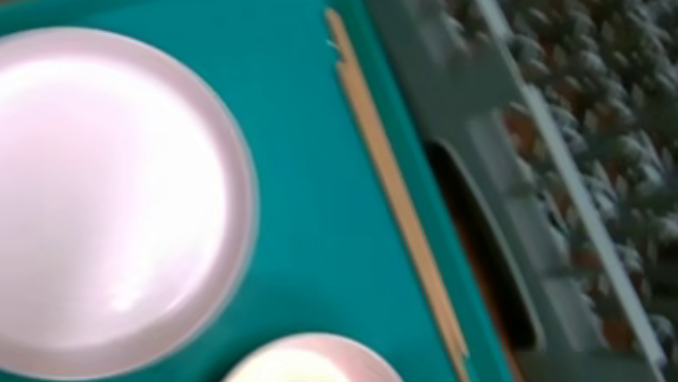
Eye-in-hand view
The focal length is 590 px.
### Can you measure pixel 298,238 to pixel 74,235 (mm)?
130 mm

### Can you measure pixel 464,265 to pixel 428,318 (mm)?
41 mm

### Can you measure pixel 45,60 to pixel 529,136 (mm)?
269 mm

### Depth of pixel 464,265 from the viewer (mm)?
385 mm

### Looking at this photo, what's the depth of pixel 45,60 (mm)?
314 mm

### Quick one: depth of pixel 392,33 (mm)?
377 mm

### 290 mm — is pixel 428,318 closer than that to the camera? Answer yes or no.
no

